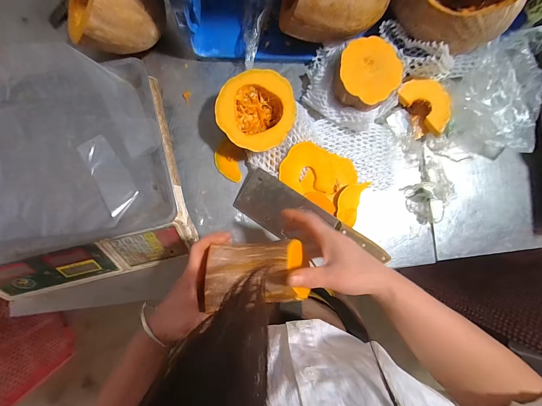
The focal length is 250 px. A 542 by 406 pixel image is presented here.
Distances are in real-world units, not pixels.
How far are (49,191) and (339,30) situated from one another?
0.513 metres

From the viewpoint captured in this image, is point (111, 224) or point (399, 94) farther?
point (399, 94)

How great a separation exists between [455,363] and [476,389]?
0.092 feet

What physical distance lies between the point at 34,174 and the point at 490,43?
0.788 metres

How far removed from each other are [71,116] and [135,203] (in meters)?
0.153

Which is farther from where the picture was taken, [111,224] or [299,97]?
[299,97]

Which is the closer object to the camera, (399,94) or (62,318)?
(399,94)

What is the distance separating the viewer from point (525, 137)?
0.484 m

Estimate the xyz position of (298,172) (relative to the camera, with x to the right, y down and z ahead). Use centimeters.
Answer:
(5.1, -5.8, 47.7)

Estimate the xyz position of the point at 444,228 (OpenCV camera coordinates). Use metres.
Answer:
(0.361, 0.053, 0.530)

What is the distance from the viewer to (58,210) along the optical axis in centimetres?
36.1

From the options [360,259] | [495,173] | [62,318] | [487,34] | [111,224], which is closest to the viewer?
[360,259]

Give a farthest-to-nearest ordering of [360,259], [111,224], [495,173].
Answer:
[495,173] > [111,224] > [360,259]

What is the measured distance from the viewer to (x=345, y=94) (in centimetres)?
45.7

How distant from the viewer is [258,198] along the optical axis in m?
0.476

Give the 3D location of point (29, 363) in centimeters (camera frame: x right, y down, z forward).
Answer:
(-93.9, 62.5, 99.0)

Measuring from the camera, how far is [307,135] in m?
0.479

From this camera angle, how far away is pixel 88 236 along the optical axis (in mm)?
360

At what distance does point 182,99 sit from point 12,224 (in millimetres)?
325

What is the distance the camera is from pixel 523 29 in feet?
1.481

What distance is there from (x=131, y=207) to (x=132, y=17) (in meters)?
0.286

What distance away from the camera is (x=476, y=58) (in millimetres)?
499

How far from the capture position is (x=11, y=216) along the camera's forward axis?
35.6cm
